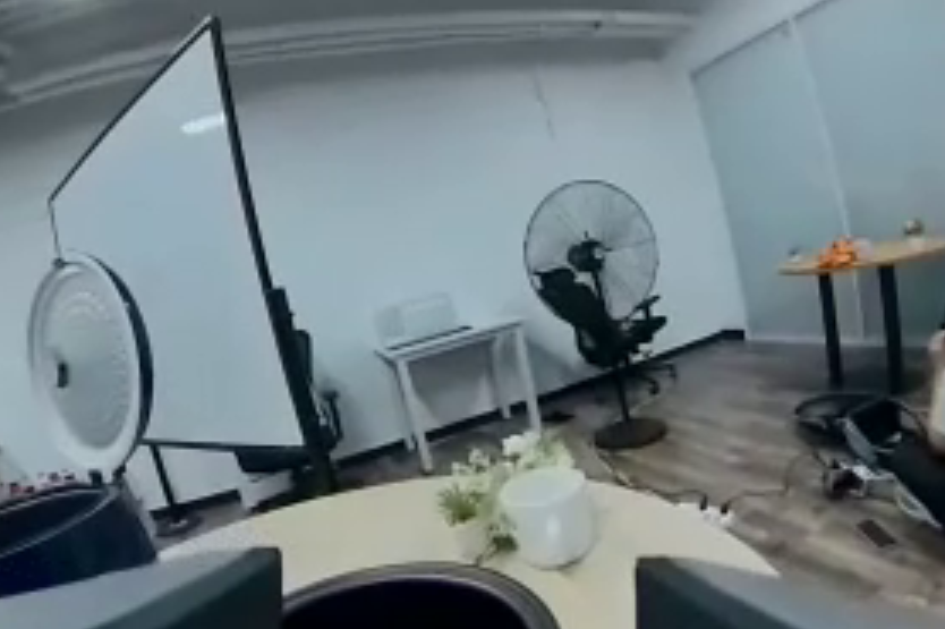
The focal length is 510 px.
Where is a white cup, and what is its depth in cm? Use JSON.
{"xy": [548, 508], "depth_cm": 51.7}
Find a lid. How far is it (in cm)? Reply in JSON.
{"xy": [86, 338], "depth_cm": 52.3}
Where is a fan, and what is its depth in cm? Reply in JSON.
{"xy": [586, 246], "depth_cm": 266.3}
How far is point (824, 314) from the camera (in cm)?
256.7
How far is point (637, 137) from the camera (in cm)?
395.6
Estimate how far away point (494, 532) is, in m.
0.584
